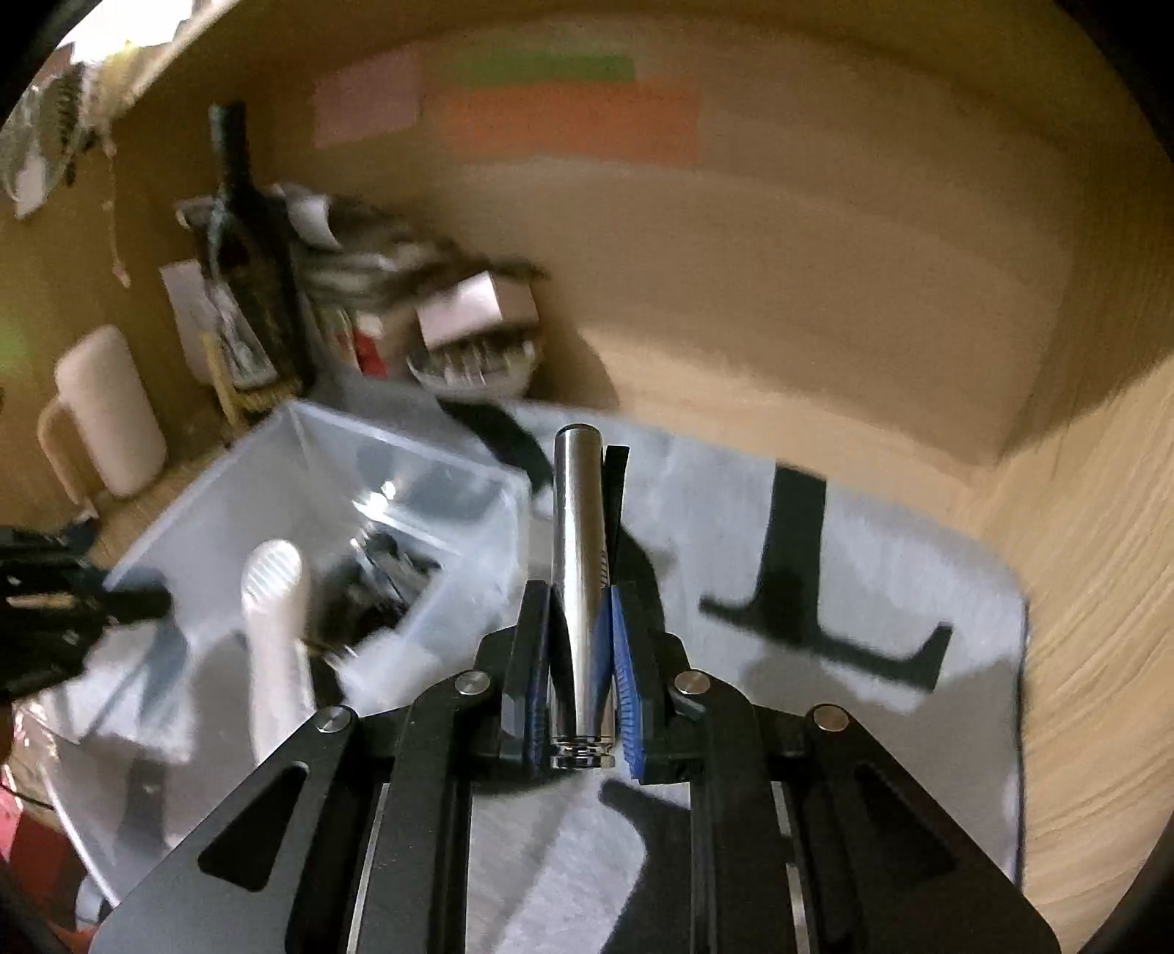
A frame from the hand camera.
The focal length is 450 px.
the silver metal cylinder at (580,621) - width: 1.4 cm
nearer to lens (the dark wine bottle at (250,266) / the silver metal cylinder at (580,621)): The silver metal cylinder
